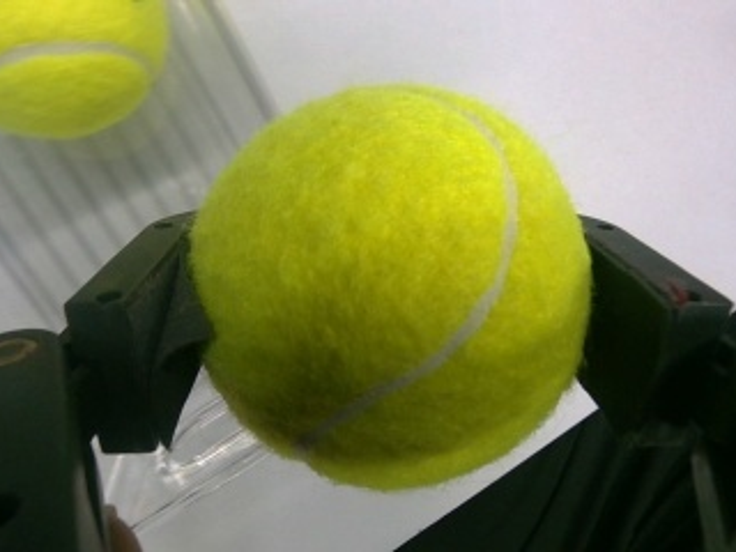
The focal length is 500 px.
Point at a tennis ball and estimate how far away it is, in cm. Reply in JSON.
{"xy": [387, 258], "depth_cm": 6.8}
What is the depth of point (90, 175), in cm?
17.7
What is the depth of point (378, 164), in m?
0.072
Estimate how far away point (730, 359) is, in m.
0.071
